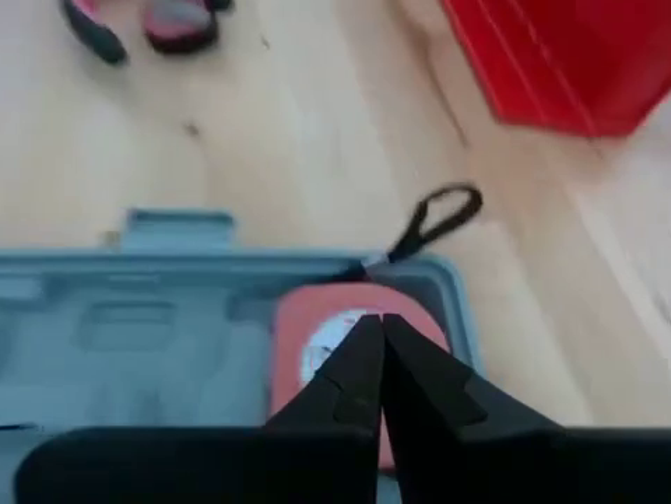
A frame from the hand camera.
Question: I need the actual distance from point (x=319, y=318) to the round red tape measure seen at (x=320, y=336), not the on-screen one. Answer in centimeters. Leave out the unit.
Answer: 0.6

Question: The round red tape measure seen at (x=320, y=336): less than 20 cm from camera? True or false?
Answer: true

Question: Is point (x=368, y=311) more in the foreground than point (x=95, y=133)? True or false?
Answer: true

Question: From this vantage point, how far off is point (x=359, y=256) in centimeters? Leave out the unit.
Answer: 16.8

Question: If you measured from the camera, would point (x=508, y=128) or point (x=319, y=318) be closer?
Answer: point (x=319, y=318)

